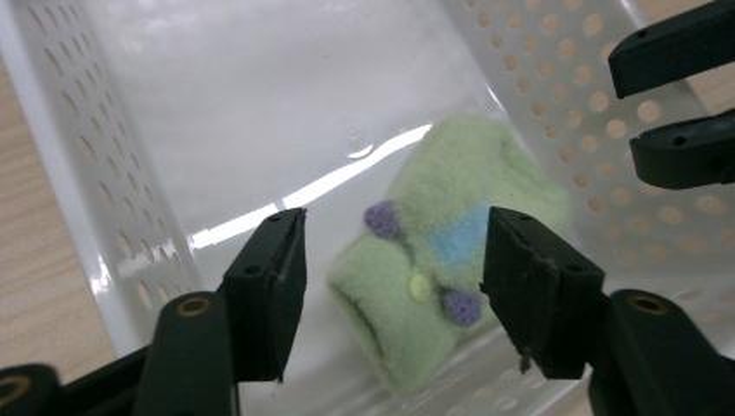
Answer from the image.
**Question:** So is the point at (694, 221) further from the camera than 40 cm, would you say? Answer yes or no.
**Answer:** No

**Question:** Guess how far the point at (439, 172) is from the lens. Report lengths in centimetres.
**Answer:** About 14.8 cm

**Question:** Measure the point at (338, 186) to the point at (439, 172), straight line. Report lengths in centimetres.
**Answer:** About 6.2 cm

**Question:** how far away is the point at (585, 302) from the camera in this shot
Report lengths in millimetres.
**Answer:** About 61 mm

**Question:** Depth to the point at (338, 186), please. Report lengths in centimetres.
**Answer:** About 19.4 cm

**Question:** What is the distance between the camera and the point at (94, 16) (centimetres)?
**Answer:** About 18.5 cm

